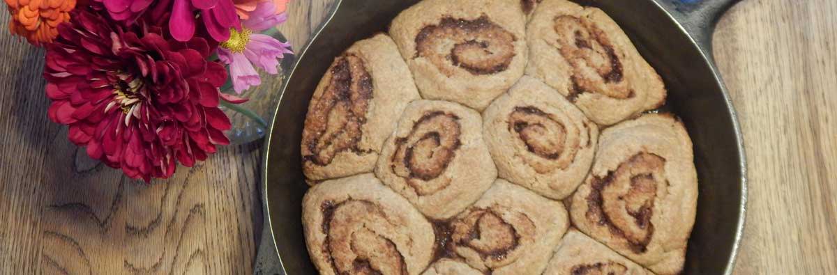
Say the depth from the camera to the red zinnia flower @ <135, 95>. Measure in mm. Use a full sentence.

The estimated depth of the red zinnia flower @ <135, 95> from the camera is 439 mm.

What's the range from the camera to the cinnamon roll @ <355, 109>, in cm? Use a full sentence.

In camera coordinates, the cinnamon roll @ <355, 109> has a depth of 54.0 cm.

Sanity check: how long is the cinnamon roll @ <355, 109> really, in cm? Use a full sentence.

The object referred to as the cinnamon roll @ <355, 109> is roughly 9.4 cm long.

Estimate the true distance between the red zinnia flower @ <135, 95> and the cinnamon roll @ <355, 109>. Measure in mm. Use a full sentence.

In the real scene, the red zinnia flower @ <135, 95> and the cinnamon roll @ <355, 109> are separated by 141 mm, point to point.

